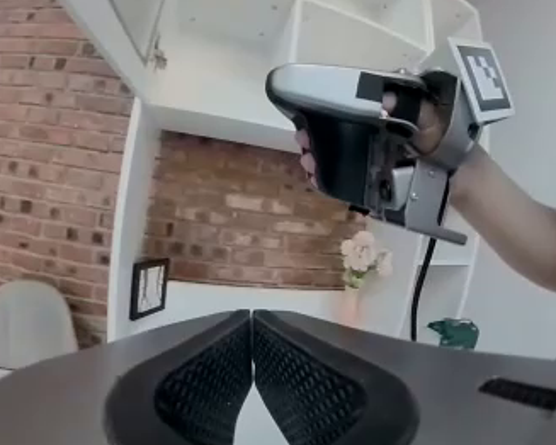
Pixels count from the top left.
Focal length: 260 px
What distance is the wall shelves located at <308, 22> from the camera at (cm)? Roughly is fine.
=> 53
depth from camera for pixel <408, 5>
(Unit: cm) Roughly is fine.
=> 61
How far does the wall shelves located at <308, 22> sit from pixel <242, 265> (cm)? Roughly is fine.
=> 74
